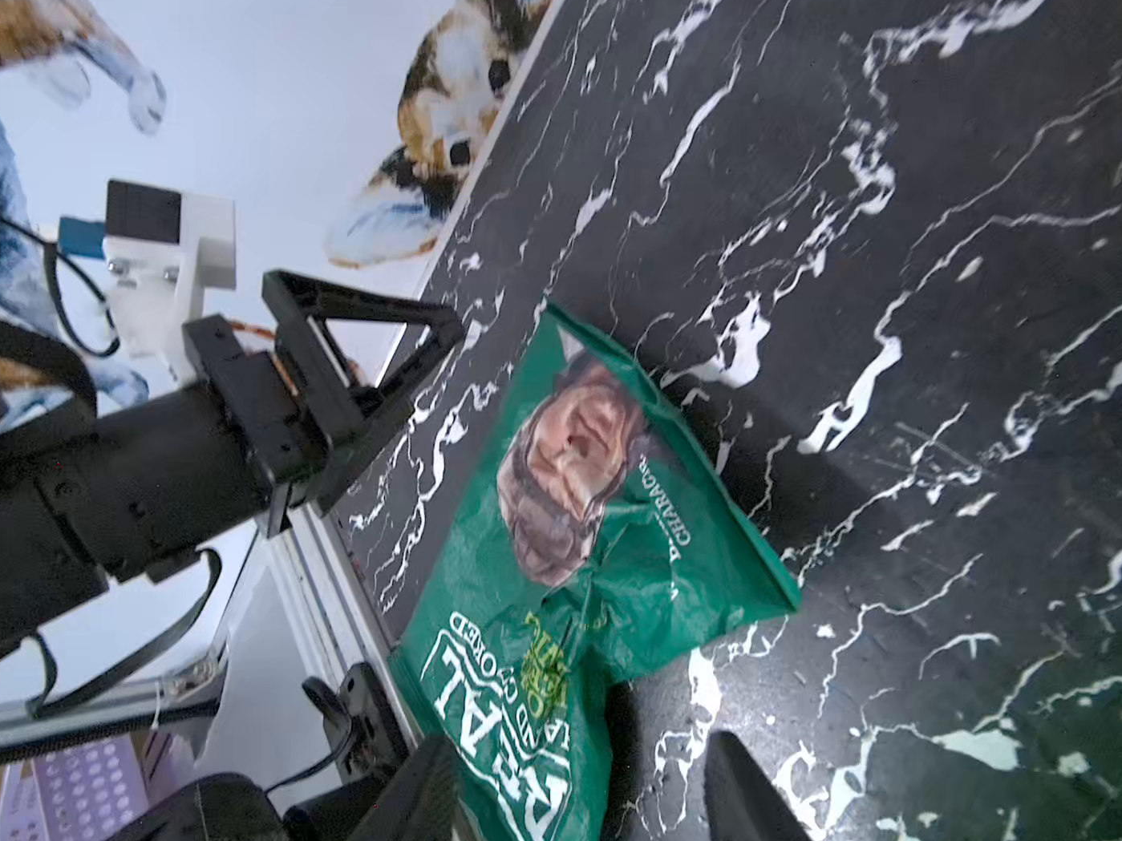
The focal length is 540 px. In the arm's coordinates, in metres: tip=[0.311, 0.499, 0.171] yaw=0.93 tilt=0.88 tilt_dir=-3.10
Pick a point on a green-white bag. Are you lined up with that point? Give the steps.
Green-white bag: pixel (606, 559)
Where the gripper would land if lowered straight down: (815, 647)
Gap right in the picture: about -0.071 m
Gap up in the picture: about 0.032 m
Picture right, in the arm's axes = (cos(yaw), sin(yaw)) = (cos(0.93), sin(0.93)) = (0.598, 0.802)
Picture up, in the arm's axes = (-sin(yaw), cos(yaw)) = (-0.802, 0.598)
Move = gap right * picture right + gap up * picture up = -0.071 * (0.598, 0.802) + 0.032 * (-0.802, 0.598) = (-0.068, -0.038) m
Target = tip + move = (0.311, 0.499) + (-0.068, -0.038) = (0.243, 0.461) m
Length of the move = sqrt((-0.068)^2 + (-0.038)^2) = 0.078 m
Lined up (within 0.02 m)? 0.078 >= 0.02, so no
